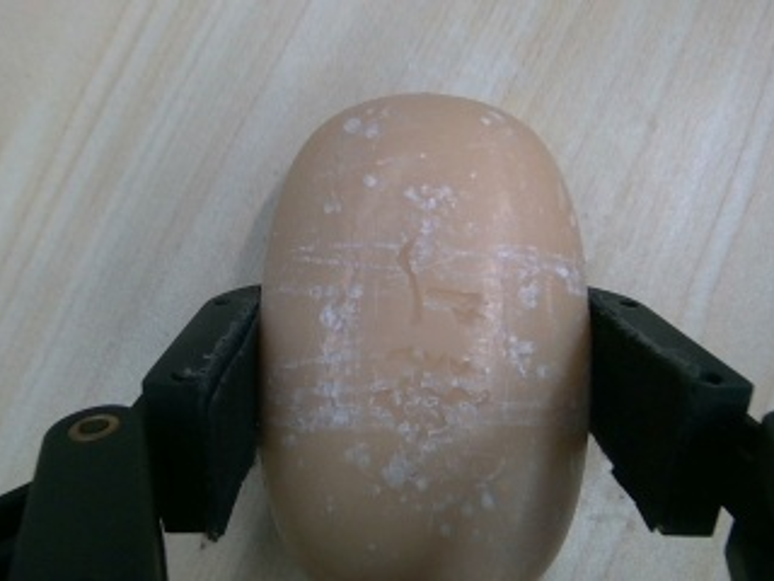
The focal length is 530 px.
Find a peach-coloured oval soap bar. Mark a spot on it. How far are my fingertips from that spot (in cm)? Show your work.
Where the fingertips would meet: pixel (417, 325), depth: about 11.4 cm
Peach-coloured oval soap bar: pixel (426, 320), depth: about 7.3 cm
Ahead = object depth - fingertip depth = 7.3 - 11.4 = -4.1 cm
Right of the fingertips: about -0.2 cm
Down from the fingertips: about -0.3 cm
Total distance = sqrt(ahead^2 + right^2 + down^2) = sqrt((-4.1)^2 + (-0.2)^2 + (-0.3)^2) = 4.1 cm
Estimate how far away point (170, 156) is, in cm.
11.8
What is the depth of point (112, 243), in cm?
11.6
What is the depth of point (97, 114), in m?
0.120
